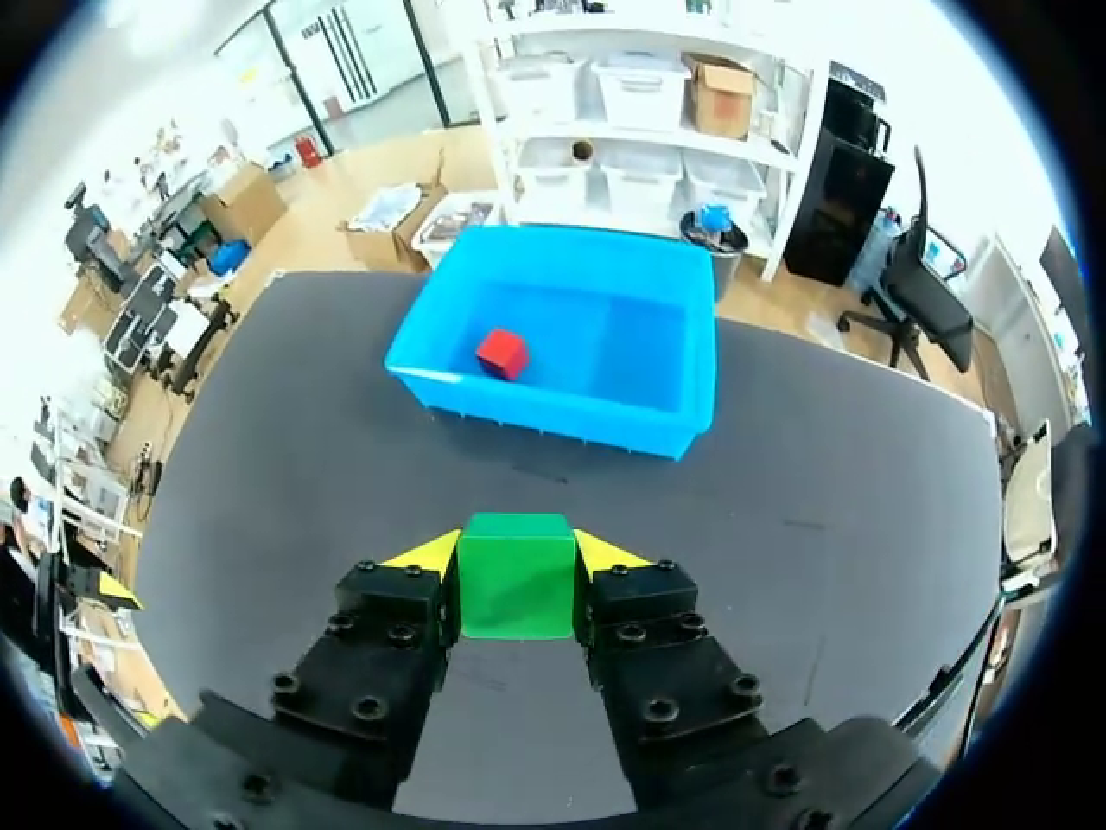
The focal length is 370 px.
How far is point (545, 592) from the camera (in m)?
0.093
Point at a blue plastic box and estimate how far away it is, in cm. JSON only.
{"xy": [612, 310], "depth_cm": 32.4}
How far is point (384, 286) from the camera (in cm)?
40.3
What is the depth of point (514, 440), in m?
0.282
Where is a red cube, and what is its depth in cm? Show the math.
Location: (502, 353)
Edges: (484, 340), (523, 369)
Apparent size = sqrt((523 - 484)^2 + (369 - 340)^2) = 49 px
Real size ≈ 4.0 cm
Distance from the camera = focal length * real size / apparent size = 370 * 4.0 / 49 = 30.2 cm
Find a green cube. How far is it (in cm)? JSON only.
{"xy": [515, 557], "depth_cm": 9.4}
